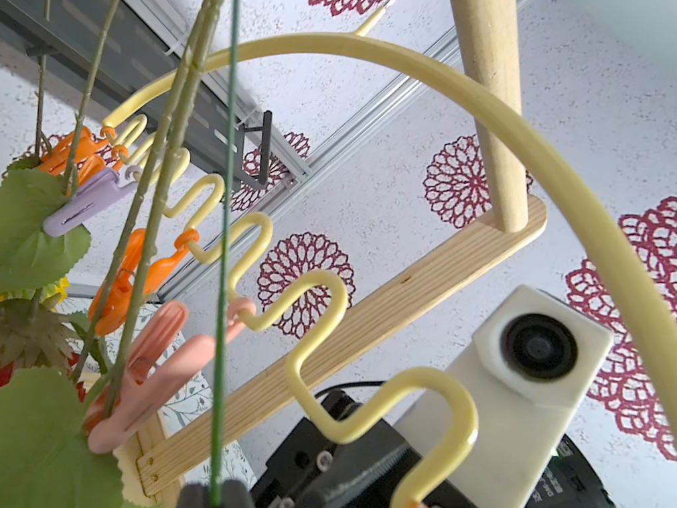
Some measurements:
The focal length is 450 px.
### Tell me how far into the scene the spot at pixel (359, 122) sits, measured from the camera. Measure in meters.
0.943 m

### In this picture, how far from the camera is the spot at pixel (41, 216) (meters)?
0.231 m

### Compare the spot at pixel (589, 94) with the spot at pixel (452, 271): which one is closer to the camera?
The spot at pixel (452, 271)

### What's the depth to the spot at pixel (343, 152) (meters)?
0.958 m

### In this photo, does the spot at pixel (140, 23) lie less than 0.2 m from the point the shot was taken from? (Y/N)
N

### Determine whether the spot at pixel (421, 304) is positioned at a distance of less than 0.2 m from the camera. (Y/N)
N

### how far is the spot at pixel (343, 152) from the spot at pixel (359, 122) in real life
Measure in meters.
0.063 m

